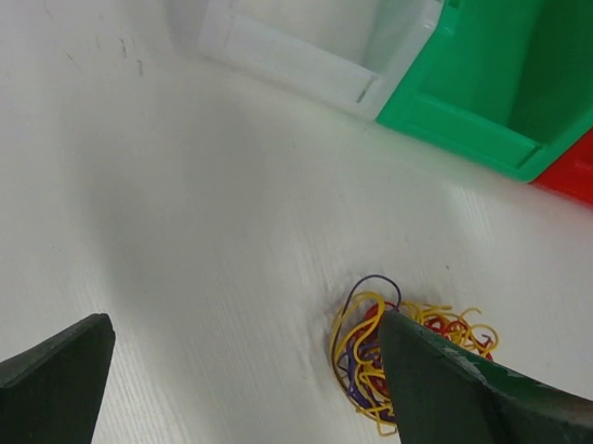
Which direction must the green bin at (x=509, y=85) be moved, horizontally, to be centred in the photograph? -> left
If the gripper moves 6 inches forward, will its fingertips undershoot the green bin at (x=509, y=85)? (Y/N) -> Y
